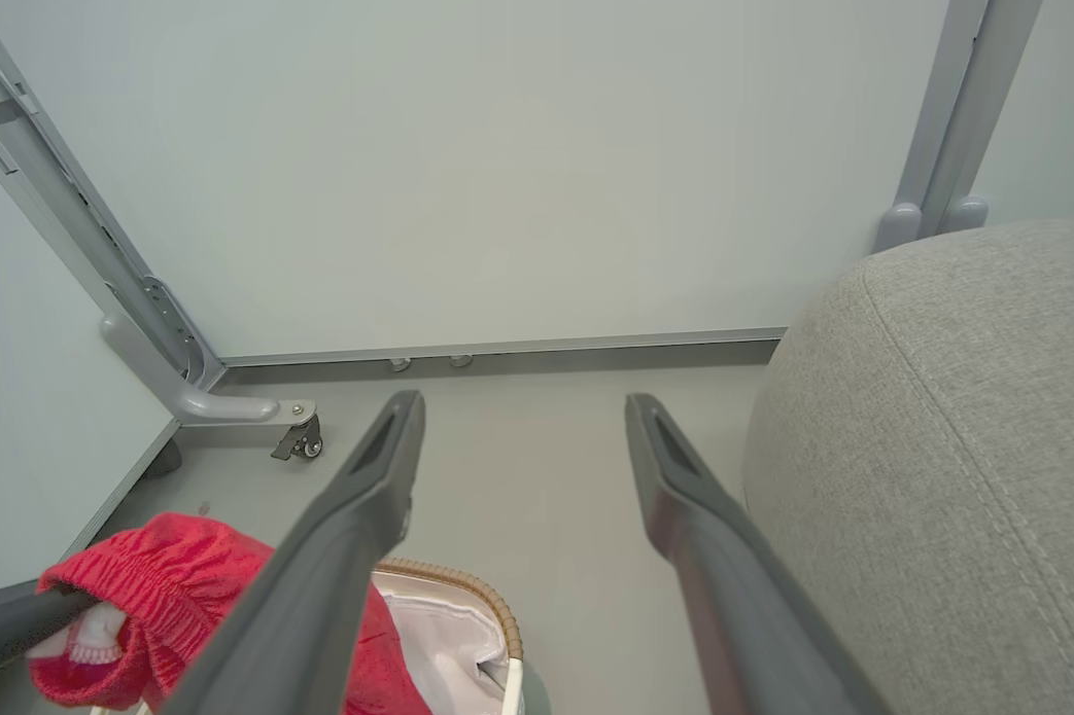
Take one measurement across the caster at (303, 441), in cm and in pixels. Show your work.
True size ≈ 6.5 cm
Edges: (275, 458), (319, 432)
Size in the image = sqrt((319 - 275)^2 + (458 - 432)^2) = 51 px
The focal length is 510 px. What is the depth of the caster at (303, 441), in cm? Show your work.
Distance from the camera = focal length * true size / size in the image = 510 * 6.5 / 51 = 65.0 cm
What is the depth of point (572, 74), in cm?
48.1
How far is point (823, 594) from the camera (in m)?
0.26
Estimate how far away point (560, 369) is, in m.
0.77
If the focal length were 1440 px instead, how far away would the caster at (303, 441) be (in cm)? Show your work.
Distance from the camera = focal length * true size / size in the image = 1440 * 6.5 / 51 = 183.5 cm
